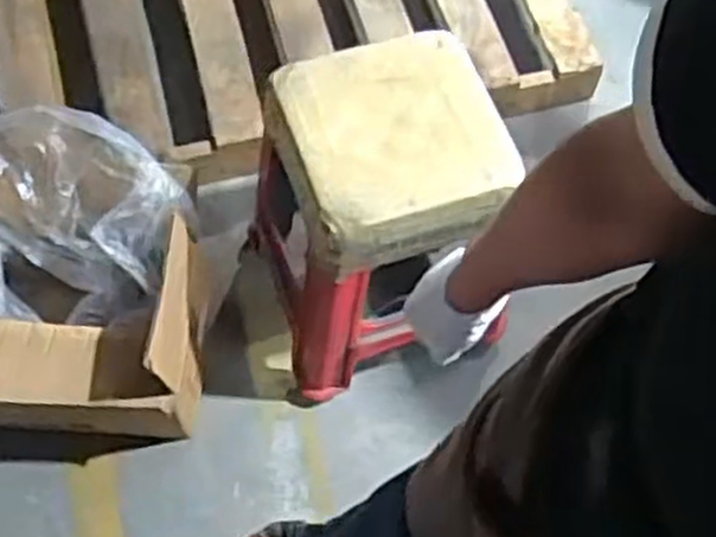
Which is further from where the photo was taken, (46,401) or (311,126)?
(46,401)

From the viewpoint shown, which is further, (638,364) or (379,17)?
(379,17)

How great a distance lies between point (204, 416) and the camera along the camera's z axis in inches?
59.09

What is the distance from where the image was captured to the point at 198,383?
1.496 m

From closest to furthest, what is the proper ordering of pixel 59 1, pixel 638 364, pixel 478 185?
pixel 638 364 → pixel 478 185 → pixel 59 1

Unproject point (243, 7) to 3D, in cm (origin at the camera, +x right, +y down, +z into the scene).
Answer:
(-24.3, -55.4, 188.1)

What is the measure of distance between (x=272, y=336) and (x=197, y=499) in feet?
0.969

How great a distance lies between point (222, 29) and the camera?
5.918 feet

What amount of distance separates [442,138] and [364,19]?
767 mm

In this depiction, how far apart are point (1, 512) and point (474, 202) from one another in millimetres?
891

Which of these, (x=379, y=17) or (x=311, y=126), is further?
(x=379, y=17)

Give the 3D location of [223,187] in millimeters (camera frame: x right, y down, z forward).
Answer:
(-262, -158, 1747)

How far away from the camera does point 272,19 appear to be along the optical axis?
1.910m

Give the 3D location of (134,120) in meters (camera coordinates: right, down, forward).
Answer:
(-0.452, -0.301, 1.813)

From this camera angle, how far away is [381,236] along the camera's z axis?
113.6cm

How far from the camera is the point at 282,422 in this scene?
1522mm

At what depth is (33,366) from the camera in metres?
1.328

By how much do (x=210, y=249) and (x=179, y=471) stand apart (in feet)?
1.282

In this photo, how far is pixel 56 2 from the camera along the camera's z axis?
1.881 metres

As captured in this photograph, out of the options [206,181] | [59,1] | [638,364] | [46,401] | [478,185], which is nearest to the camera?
[638,364]

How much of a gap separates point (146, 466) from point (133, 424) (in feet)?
0.230

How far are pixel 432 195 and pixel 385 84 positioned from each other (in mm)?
174

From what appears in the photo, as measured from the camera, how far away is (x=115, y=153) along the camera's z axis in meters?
1.321
